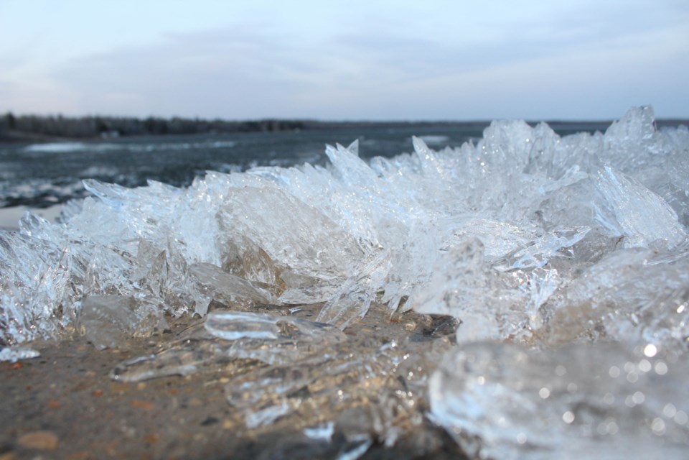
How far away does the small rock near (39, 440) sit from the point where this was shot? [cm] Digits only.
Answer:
34.7
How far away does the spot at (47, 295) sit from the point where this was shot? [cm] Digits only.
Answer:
51.0
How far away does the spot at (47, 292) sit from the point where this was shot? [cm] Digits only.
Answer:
51.4
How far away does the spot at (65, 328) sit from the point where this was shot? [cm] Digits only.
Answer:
48.8
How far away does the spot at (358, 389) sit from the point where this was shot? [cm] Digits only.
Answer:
38.5
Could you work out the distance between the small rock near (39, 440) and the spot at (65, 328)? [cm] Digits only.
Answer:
15.3
